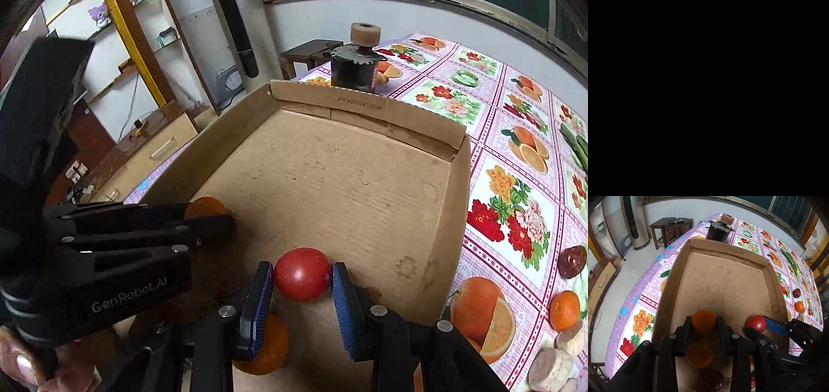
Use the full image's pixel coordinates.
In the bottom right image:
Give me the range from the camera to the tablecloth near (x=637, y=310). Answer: 12.5 centimetres
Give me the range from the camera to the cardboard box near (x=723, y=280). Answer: 17.0 centimetres
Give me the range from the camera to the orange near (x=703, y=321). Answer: 10.5 centimetres
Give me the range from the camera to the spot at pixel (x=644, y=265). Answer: 111.6 centimetres
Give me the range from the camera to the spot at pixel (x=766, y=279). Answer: 19.1 centimetres
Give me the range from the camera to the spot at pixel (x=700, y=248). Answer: 18.2 centimetres
